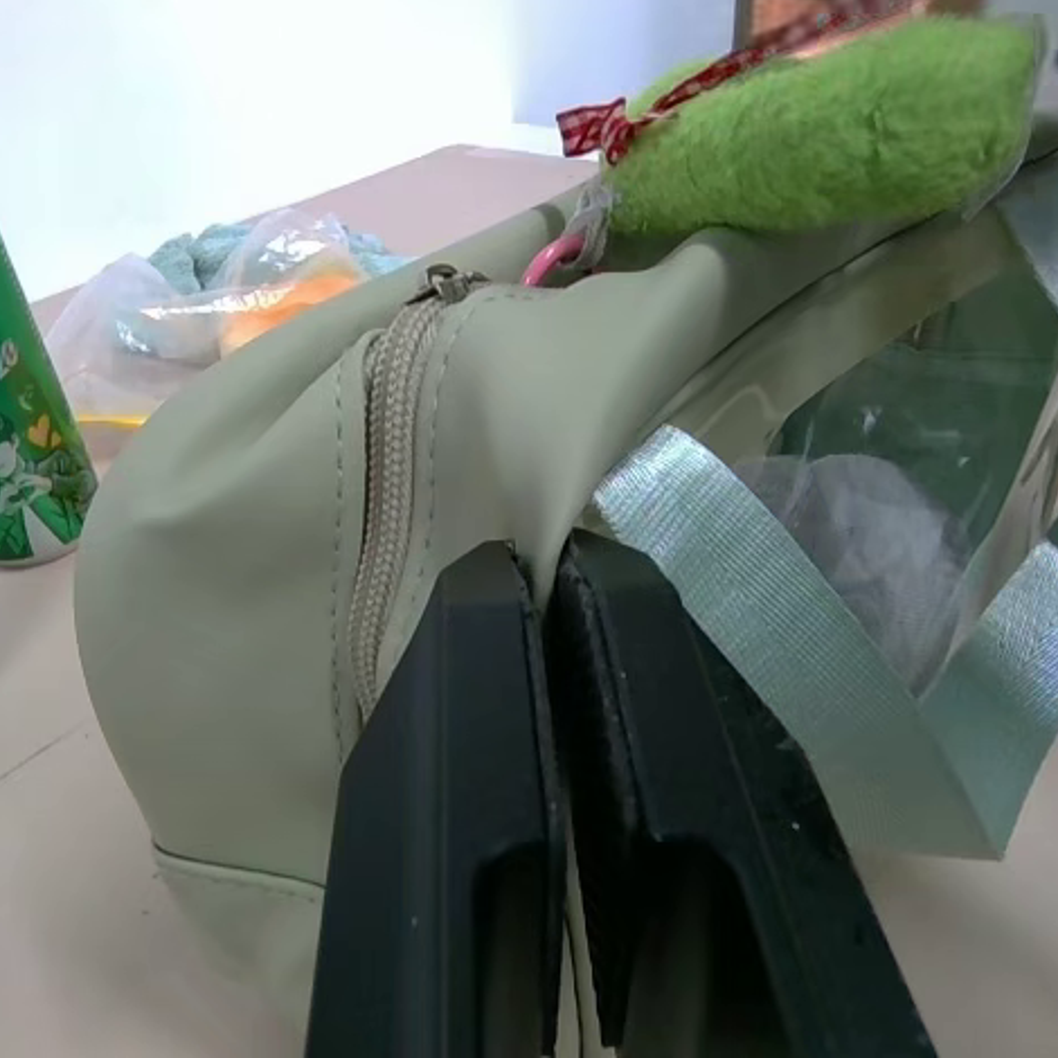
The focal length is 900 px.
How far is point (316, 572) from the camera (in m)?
0.122
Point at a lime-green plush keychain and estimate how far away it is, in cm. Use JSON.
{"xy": [903, 122], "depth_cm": 10.2}
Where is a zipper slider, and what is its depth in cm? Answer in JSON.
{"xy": [444, 282], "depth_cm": 12.9}
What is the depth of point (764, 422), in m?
0.128
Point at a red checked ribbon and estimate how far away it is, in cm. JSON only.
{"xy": [595, 118], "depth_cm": 14.2}
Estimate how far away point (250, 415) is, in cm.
12.8
